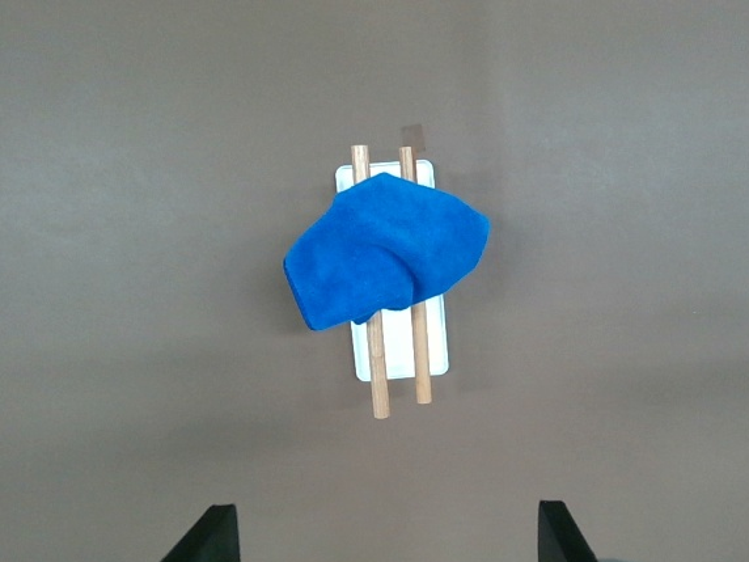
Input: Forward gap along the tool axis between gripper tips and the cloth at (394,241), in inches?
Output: Around 9.4 inches
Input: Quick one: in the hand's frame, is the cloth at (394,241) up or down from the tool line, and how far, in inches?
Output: Up by 4.0 inches
